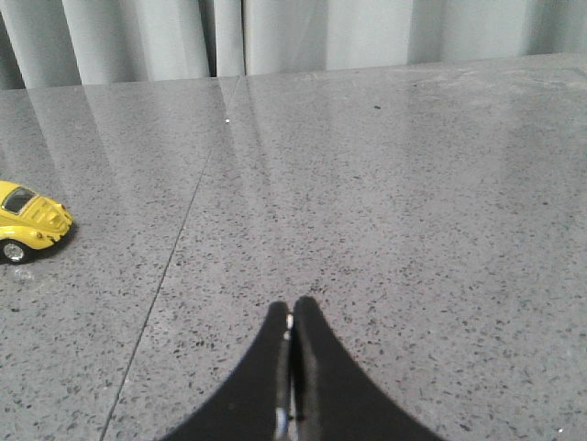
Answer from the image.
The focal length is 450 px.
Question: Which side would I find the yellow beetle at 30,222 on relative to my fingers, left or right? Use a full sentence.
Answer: With respect to the fingers, the yellow beetle at 30,222 is located on the left.

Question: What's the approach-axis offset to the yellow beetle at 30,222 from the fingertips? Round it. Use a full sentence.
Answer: For the fingertips to be even with the yellow beetle at 30,222, the arm must advance 15 centimeters.

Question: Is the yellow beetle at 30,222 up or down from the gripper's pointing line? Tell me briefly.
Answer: Move down.

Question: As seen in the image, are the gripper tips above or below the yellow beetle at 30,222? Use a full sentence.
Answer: The gripper tips appear below the yellow beetle at 30,222 in the image.

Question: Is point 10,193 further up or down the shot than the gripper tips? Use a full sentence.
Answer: In the shot, point 10,193 appears further up.

